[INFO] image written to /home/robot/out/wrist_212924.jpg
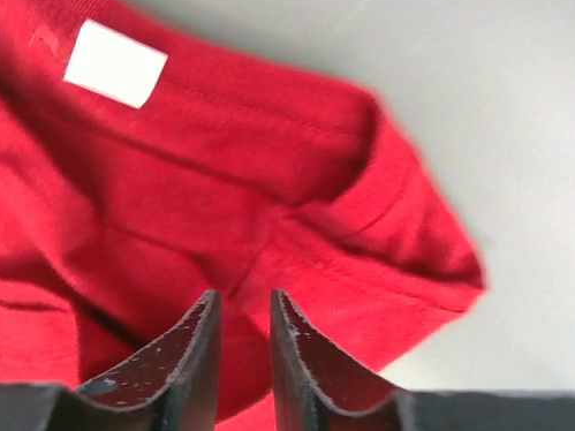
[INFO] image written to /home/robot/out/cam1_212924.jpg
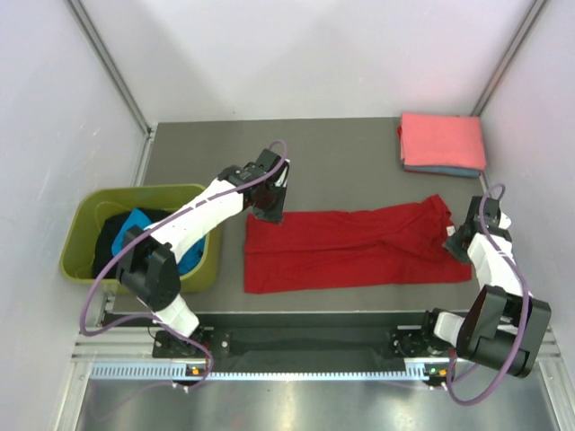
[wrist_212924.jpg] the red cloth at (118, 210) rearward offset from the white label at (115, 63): 3 cm
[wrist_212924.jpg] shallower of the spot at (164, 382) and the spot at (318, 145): The spot at (164, 382)
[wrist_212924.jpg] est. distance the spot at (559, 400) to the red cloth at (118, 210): 17 cm
